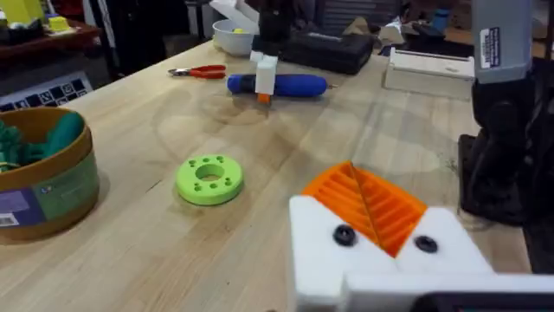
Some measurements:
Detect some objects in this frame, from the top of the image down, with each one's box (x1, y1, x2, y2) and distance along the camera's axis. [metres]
yellow box: [48, 16, 70, 32]; 1.358 m
white bowl: [213, 19, 254, 55]; 0.818 m
black case: [281, 32, 374, 75]; 0.753 m
white plastic box: [384, 48, 474, 101]; 0.692 m
red pliers: [169, 65, 226, 79]; 0.753 m
checkered calibration board: [0, 73, 92, 112]; 1.467 m
blue screwdriver: [227, 74, 334, 98]; 0.642 m
brown pot: [0, 107, 99, 241]; 0.322 m
dark green object: [0, 113, 84, 172]; 0.346 m
green plastic ring: [176, 154, 243, 205]; 0.436 m

